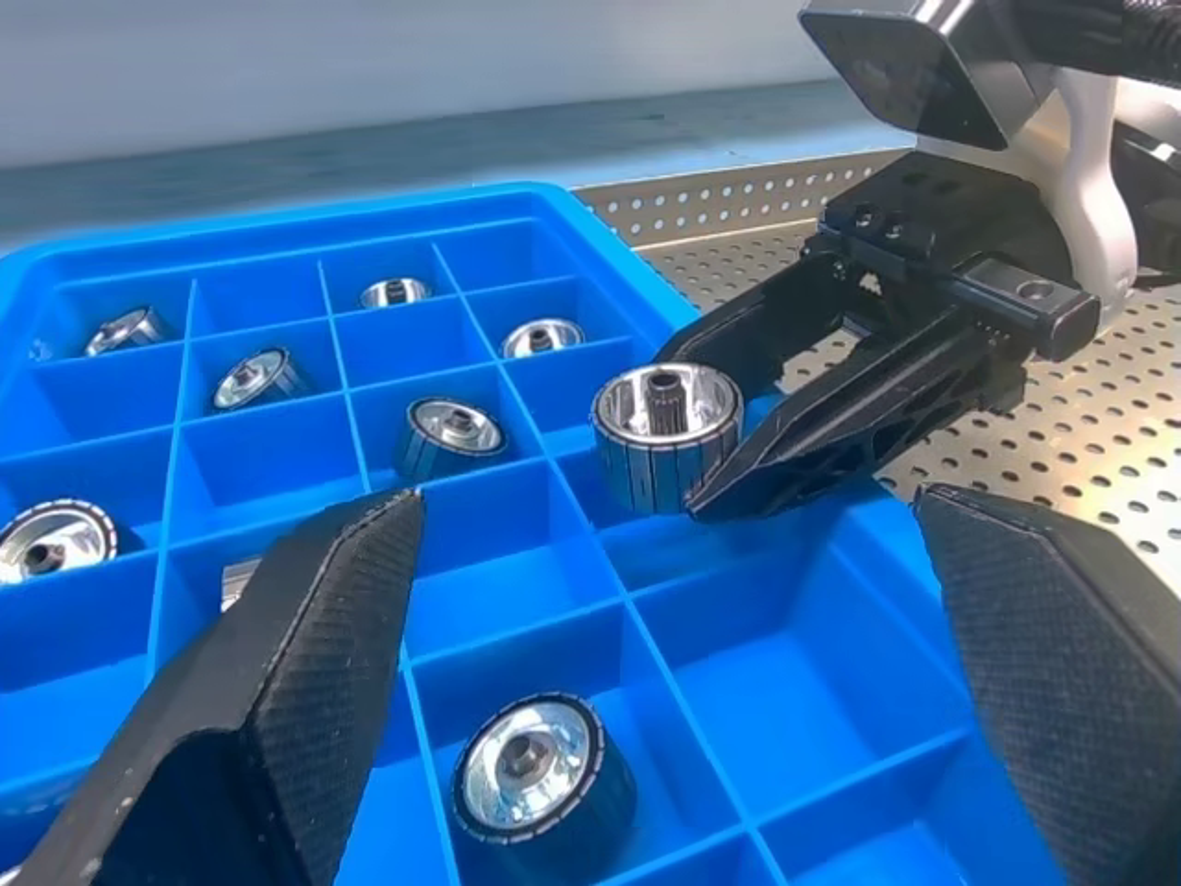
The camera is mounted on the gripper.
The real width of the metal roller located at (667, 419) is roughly 1.3 inches.
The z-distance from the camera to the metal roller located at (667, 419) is 6.5 inches.
